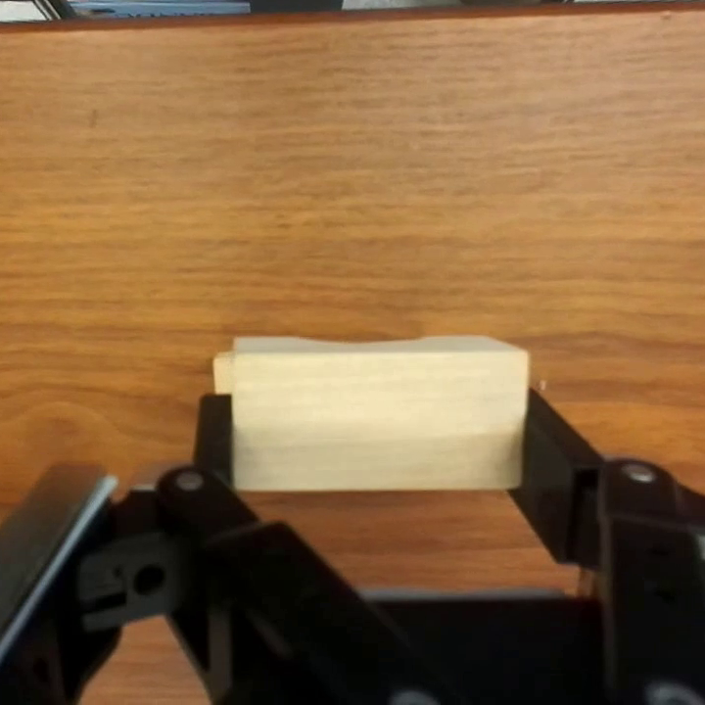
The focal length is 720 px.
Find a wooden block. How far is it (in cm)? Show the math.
Location: (381, 420)
Endpoints: (231, 414), (526, 413)
Span in the image = sqrt((526 - 231)^2 + (414 - 413)^2) = 295 px
Physical span: about 6.2 cm
Depth = focal length * physical span / span in the image = 720 * 6.2 / 295 = 15.1 cm
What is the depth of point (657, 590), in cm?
8.8
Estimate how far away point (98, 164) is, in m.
0.208
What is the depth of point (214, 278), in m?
0.209
